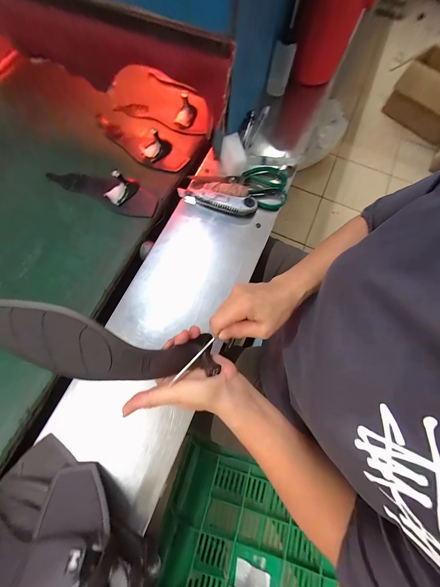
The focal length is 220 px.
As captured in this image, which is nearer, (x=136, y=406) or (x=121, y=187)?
(x=136, y=406)

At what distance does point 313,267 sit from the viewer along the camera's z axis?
1.073ft

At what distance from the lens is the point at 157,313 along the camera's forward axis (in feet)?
1.264

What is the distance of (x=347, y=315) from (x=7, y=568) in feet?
1.477

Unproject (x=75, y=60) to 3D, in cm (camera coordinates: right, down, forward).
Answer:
(-29.2, -47.2, 44.5)

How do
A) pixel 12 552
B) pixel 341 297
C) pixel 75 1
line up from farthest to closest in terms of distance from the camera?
1. pixel 75 1
2. pixel 12 552
3. pixel 341 297

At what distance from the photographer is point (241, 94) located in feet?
2.523

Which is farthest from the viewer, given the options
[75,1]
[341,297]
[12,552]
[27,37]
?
[27,37]

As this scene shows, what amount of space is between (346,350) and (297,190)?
4.966 feet

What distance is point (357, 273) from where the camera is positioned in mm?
227

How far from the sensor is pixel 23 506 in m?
0.279

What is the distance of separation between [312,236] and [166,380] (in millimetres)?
1864

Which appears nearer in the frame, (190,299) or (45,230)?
(190,299)

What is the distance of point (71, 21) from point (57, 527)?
765 mm

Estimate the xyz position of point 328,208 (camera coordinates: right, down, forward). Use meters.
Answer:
(0.806, -0.625, 1.624)

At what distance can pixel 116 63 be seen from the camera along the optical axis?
1.428 ft

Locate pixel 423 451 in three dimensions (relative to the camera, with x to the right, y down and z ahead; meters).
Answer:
(0.131, 0.101, 0.141)

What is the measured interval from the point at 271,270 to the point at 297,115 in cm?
52.5

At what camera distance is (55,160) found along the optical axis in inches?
20.55

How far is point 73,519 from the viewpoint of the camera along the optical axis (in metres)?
0.270

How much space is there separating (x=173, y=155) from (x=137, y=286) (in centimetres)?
32.3

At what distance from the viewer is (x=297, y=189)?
4.794 feet

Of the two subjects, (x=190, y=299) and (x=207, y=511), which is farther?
(x=207, y=511)
